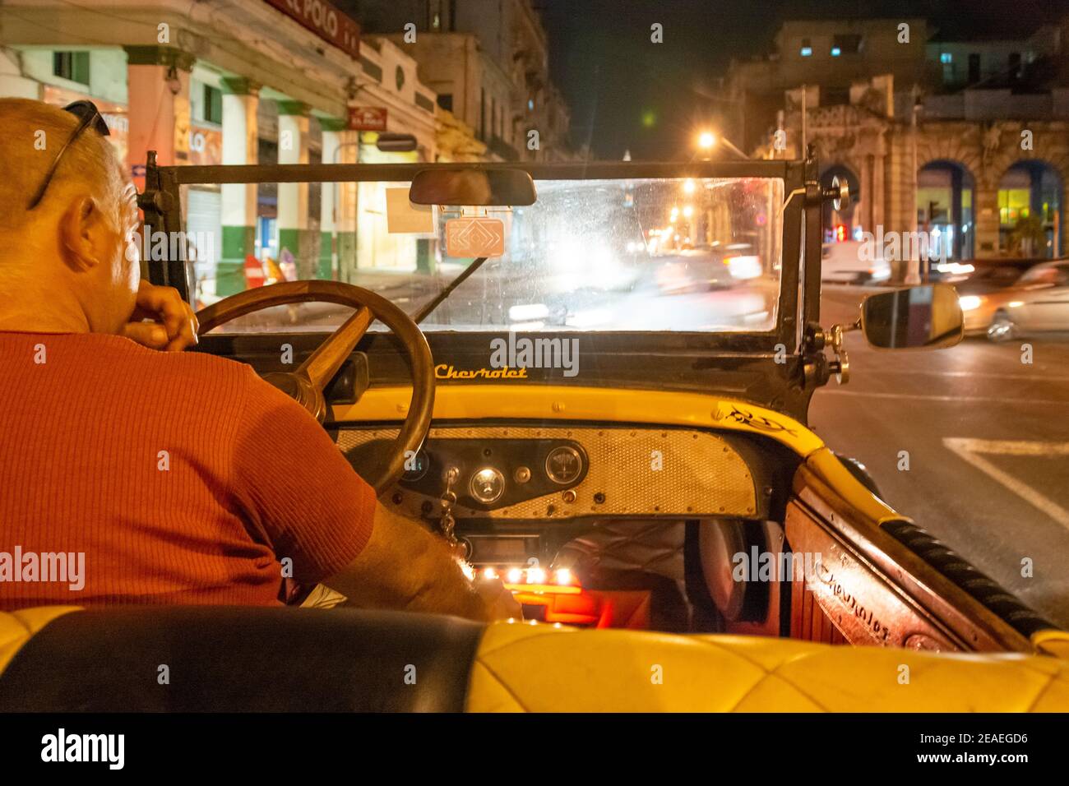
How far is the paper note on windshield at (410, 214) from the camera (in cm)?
306.8
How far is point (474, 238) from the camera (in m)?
3.02
